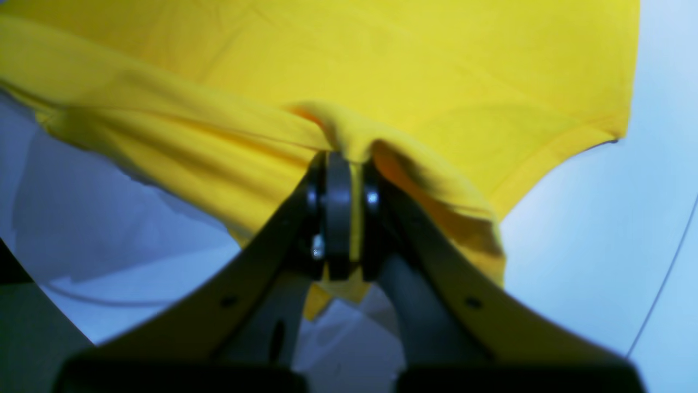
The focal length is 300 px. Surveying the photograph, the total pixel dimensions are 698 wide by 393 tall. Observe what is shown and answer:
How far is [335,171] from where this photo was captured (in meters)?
0.098

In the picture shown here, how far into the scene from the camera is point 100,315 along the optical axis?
0.253 metres

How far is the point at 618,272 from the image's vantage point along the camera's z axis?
0.612ft

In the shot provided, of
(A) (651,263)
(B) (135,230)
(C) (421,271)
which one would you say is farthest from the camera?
(B) (135,230)

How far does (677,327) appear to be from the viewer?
17.6 cm

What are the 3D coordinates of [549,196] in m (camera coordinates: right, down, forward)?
(0.135, 0.000, 0.201)

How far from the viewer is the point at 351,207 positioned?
0.304ft

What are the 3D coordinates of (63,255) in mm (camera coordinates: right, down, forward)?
(-262, 53, 270)

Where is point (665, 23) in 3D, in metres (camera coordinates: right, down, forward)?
(0.217, -0.120, 0.201)

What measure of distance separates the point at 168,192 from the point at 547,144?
0.975ft

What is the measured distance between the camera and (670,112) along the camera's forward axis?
7.61 inches

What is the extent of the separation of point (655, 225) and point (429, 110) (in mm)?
163

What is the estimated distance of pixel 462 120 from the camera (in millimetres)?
222

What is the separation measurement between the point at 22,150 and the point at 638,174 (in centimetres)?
53.1

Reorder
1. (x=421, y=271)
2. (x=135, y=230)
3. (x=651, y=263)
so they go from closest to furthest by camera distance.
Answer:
(x=421, y=271) → (x=651, y=263) → (x=135, y=230)

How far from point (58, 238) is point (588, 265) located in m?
0.431

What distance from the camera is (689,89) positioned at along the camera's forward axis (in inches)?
7.59

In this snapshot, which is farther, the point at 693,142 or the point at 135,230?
the point at 135,230

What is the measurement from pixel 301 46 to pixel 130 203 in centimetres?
20.4

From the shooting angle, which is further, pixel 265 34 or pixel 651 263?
pixel 265 34

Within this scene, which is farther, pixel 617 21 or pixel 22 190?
pixel 22 190

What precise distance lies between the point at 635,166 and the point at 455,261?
8.15 inches

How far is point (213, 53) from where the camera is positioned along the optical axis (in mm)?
266
